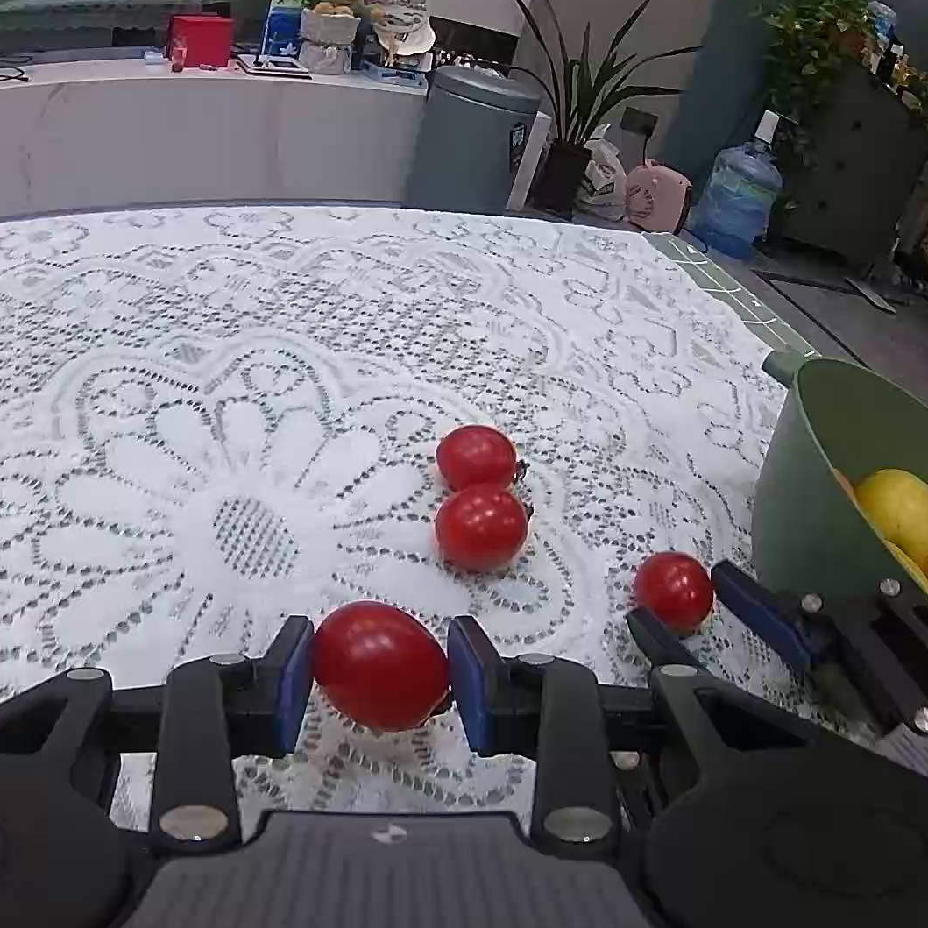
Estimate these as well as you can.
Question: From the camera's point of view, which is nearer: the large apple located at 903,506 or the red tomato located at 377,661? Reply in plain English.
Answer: From the camera's viewpoint, the closer of the large apple located at 903,506 and the red tomato located at 377,661 is the red tomato.

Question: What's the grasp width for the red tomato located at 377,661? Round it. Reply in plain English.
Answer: The span of the red tomato located at 377,661 from edge to edge is 3 cm.

